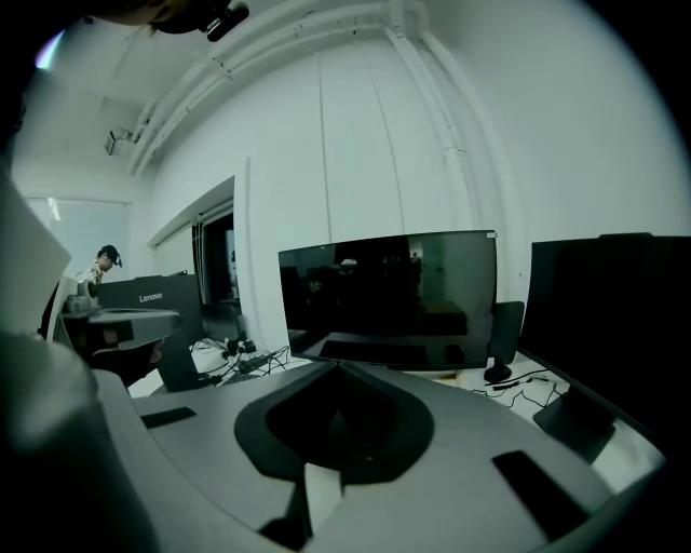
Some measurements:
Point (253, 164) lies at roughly 76.6 cm from the camera.
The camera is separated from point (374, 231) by 64.1 cm.
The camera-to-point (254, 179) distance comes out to 77.0 cm.
